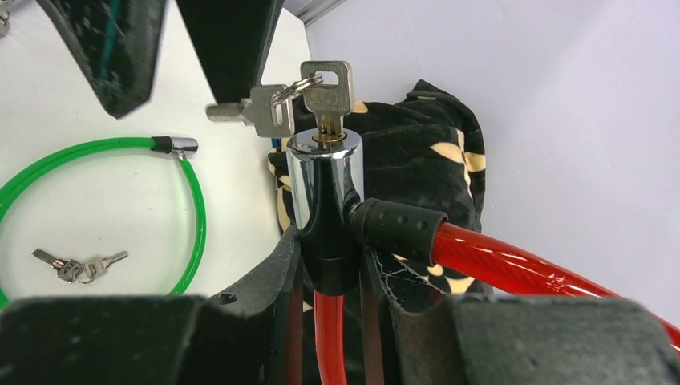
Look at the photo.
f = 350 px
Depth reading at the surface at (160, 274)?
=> 38.3 cm.
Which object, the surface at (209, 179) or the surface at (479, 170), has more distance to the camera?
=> The surface at (479, 170).
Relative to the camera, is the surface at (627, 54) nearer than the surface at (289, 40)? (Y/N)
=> Y.
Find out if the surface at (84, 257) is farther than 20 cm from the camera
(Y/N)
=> Y.
